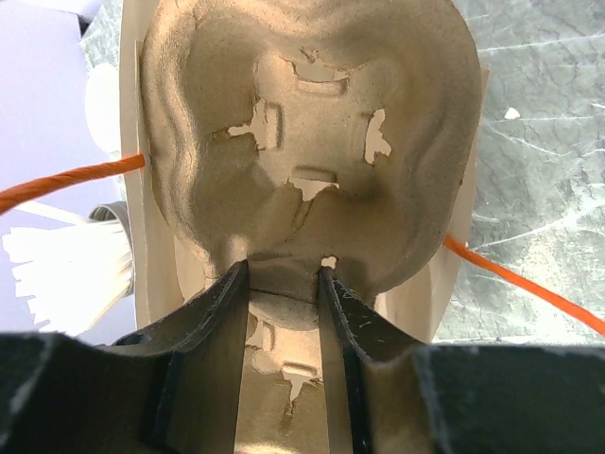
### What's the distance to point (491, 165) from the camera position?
It's roughly 0.289 m from the lens.

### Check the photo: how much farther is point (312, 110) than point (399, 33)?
That's about 0.045 m.

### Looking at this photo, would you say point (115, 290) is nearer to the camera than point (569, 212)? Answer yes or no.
No

